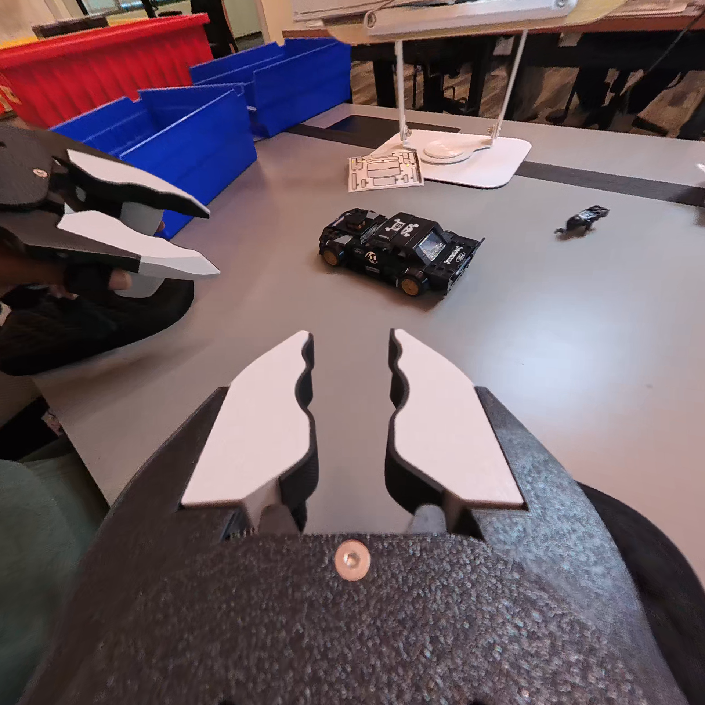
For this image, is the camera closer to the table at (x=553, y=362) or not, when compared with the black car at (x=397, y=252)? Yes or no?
yes
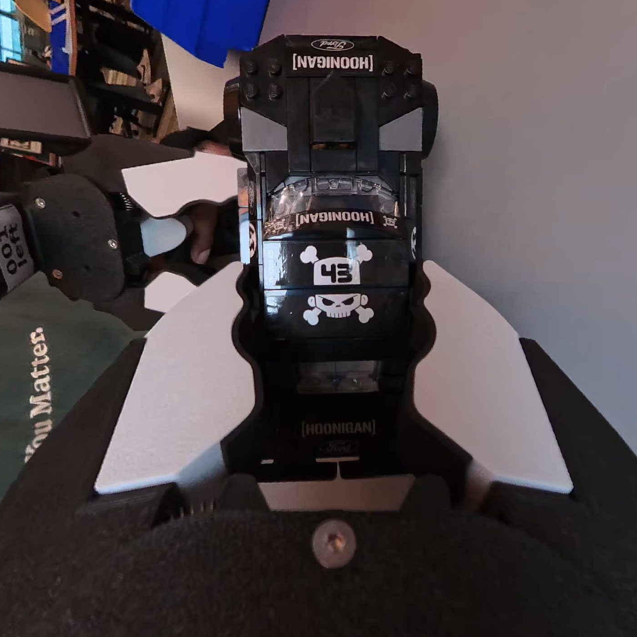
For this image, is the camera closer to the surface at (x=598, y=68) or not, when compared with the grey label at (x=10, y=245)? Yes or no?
yes
